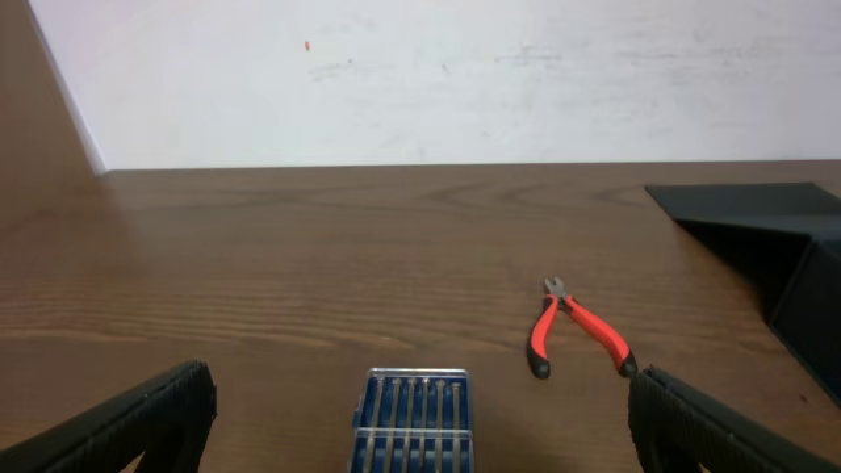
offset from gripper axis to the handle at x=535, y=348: 7.9 centimeters right and 13.2 centimeters down
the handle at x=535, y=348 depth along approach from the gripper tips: 16.6 centimeters
